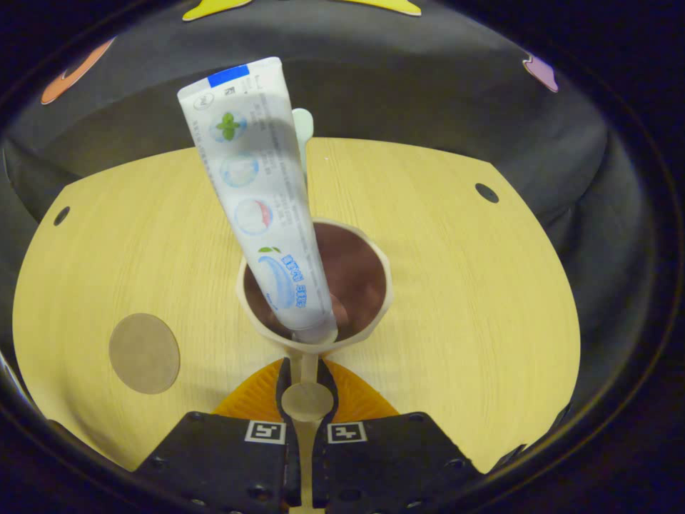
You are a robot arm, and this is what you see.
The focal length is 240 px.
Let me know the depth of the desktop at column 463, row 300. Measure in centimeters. 21.7 centimetres or so.
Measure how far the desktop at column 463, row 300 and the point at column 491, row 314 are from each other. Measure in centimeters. Best guess: 4.5 centimetres.
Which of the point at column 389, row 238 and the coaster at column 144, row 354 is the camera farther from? My answer is the point at column 389, row 238.
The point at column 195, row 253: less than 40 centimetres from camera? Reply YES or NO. YES
